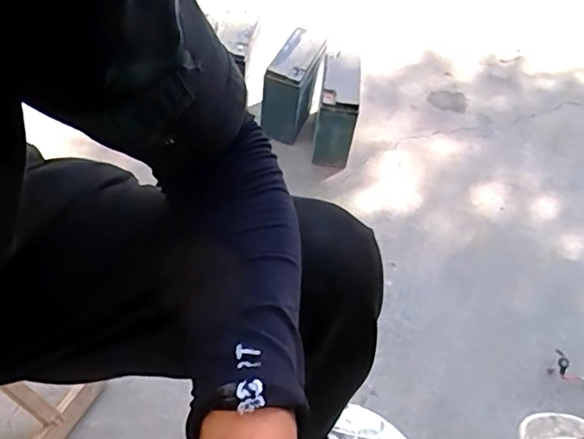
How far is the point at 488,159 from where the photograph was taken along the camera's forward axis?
1204 mm

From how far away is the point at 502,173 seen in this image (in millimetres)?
1184

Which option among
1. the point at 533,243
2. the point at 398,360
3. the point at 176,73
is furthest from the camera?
the point at 533,243

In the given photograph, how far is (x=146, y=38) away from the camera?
269mm

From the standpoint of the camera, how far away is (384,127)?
123.5 centimetres

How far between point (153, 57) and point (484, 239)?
911 mm

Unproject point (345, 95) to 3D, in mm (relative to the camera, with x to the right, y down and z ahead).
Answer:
(105, -242, 1073)

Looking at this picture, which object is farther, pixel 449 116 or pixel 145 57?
pixel 449 116

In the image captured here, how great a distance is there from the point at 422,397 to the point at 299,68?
1.969ft

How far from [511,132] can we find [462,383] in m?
0.656

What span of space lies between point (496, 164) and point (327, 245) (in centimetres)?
93.1

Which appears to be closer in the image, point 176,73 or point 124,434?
point 176,73

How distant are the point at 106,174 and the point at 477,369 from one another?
2.189 ft

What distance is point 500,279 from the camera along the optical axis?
100.2cm

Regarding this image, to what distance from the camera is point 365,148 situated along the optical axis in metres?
1.185

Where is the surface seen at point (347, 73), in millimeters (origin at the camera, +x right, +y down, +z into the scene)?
(105, -277, 1042)

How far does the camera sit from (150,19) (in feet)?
0.876

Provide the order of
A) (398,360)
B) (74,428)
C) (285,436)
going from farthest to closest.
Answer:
(398,360)
(74,428)
(285,436)

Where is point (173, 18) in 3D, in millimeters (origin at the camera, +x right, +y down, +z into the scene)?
(-59, -100, 274)

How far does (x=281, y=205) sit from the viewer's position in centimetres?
32.9

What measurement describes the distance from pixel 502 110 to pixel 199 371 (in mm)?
1223

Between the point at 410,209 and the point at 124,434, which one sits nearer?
the point at 124,434

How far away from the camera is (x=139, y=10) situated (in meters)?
0.262
